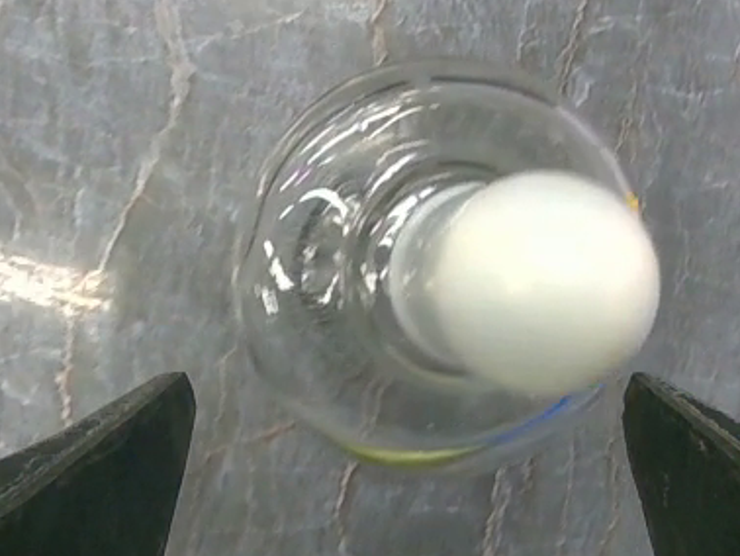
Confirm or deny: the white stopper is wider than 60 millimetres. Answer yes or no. no
